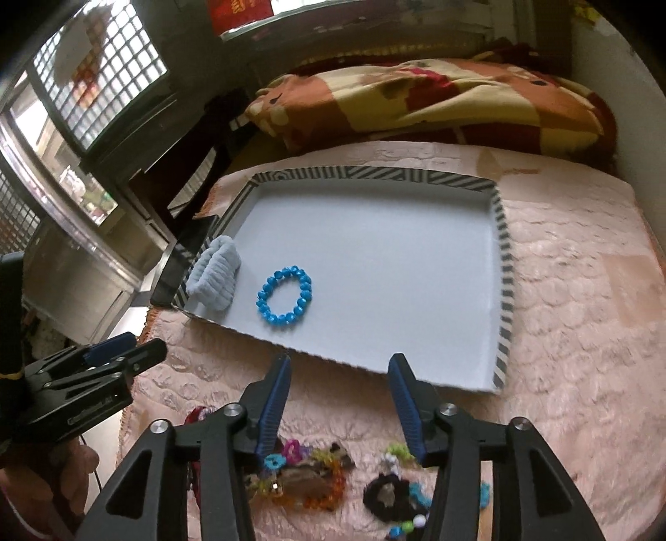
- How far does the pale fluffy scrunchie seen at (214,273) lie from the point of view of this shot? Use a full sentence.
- The camera sees the pale fluffy scrunchie seen at (214,273) at a depth of 0.24 meters.
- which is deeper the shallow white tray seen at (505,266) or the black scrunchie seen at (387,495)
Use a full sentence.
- Of the shallow white tray seen at (505,266) and the black scrunchie seen at (387,495), the camera is farther from the shallow white tray.
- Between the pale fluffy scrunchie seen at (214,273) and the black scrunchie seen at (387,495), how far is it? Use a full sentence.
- The pale fluffy scrunchie seen at (214,273) lies at a distance from the black scrunchie seen at (387,495) of about 0.25 meters.
